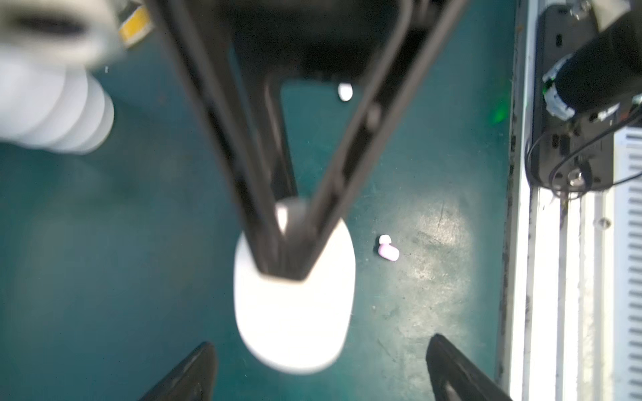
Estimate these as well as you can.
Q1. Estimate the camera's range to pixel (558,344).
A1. 8.9in

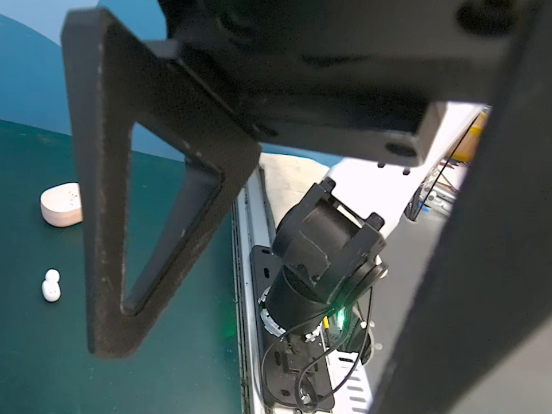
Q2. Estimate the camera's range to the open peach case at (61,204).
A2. 15.5in

